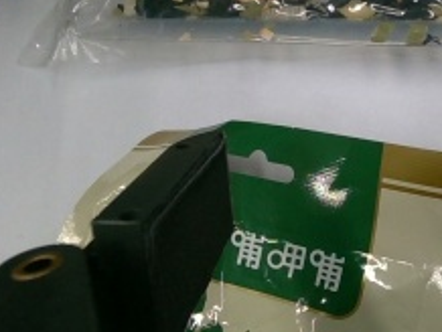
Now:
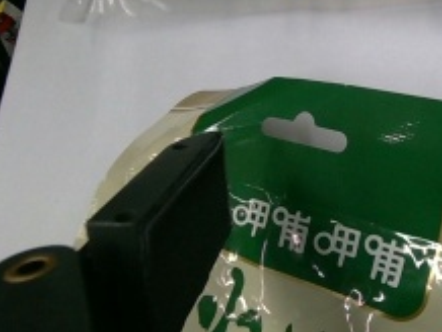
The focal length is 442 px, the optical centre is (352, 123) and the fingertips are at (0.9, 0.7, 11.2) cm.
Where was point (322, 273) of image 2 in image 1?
[274, 284]
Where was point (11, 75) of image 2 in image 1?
out of view
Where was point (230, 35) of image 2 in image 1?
[187, 81]
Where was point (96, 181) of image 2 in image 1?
[61, 216]
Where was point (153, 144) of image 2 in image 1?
[120, 178]
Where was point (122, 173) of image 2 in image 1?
[91, 206]
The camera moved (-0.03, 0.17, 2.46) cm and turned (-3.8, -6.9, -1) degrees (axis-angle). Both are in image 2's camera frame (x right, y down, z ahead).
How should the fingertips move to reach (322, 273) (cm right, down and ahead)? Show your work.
Same point in image 1: (274, 284)
Lens distortion: small
Without the rotation = (274, 284) rotated by (3.8, 6.9, 1) degrees = (327, 249)
Disparity in y = 249 − 273 = -24 px
Pixels from centre = 249 − 123 = 126 px
Depth = (focal length × move down − pixels from centre × move ahead) / disparity = (442 × 0.17 − 126 × 2.46) / (-24) = (75.14 − 309.96) / (-24) = -234.82 / (-24) = 9.8 cm
Right of the camera = (x − centre x) × depth / focal length = (322 − 352) × 9.8 / 442 = -0.7 cm
Down from the camera = (y − centre y) × depth / focal length = (273 − 123) × 9.8 / 442 = 3.3 cm
Offset = (right, down, depth) − fingertips = (-0.7, 3.3, 9.8) − (0.9, 0.7, 11.2) = (-1.6, 2.6, -1.4) cm
Is that point where the fingertips would close? no
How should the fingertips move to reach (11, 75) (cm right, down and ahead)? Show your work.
Same point in image 1: out of view, so can't triangulate
Estimated depth ≈ 17.9 cm
Right of the camera ≈ -14.0 cm
Down from the camera ≈ -1.9 cm
Offset = (right, down, depth) − fingertips = (-14.0, -1.9, 17.9) − (0.9, 0.7, 11.2) = (-14.9, -2.6, 6.7) cm
Is that point where the fingertips would close? no
